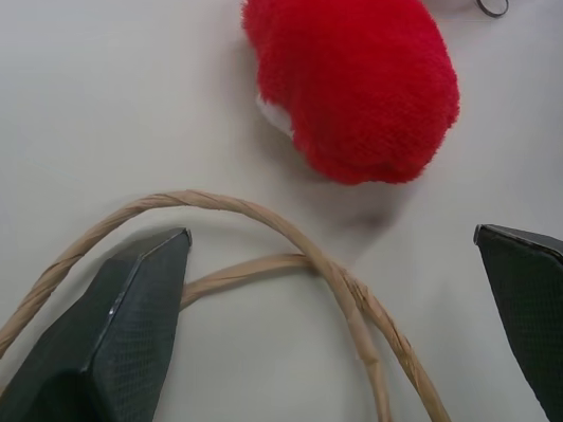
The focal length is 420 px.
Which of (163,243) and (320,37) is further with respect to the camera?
(320,37)

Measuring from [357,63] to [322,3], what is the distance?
2.3cm

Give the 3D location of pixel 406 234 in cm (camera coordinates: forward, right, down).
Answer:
(13.5, 4.1, 0.8)

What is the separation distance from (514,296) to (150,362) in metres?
0.072

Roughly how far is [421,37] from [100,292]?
0.107 m

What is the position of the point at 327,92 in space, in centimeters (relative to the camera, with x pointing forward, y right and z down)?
(11.3, 1.2, -3.2)

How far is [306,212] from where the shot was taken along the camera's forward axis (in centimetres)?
13.0

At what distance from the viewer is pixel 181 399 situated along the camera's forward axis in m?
0.098

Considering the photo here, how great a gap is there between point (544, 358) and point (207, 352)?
0.240 feet

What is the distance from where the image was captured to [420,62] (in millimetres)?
113

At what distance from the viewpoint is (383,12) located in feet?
0.392

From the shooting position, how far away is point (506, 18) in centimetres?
21.9

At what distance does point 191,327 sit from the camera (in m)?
0.106

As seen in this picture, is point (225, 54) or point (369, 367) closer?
point (369, 367)

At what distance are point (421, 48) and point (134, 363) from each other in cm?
10.6

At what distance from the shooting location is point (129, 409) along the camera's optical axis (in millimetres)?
65

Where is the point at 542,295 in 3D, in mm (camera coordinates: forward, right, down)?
(75, 48, 16)

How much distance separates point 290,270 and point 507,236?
0.057 meters

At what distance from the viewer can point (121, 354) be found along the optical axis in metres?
0.064

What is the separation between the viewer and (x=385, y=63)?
0.365 feet
